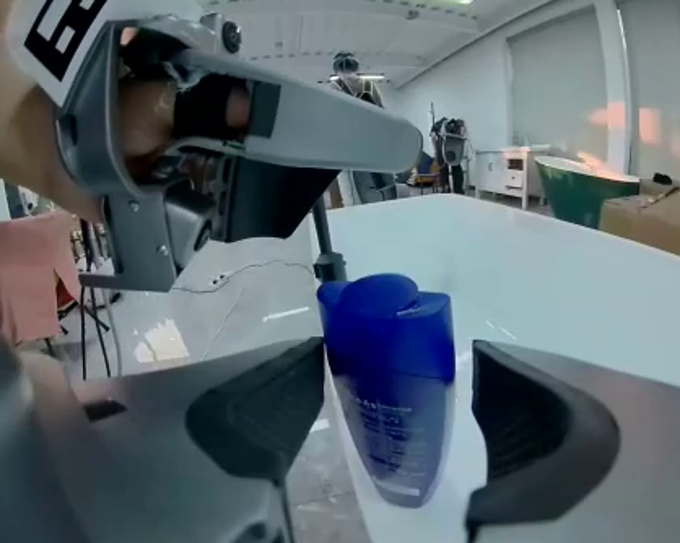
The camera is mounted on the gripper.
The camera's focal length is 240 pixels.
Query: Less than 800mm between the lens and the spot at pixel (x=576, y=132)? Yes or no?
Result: no
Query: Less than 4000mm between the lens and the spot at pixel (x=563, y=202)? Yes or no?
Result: yes
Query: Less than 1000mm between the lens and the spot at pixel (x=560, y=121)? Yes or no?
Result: no
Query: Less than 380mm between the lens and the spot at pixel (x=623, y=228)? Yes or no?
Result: no
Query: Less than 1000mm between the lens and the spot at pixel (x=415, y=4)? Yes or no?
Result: no
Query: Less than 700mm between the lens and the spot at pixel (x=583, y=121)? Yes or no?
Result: no
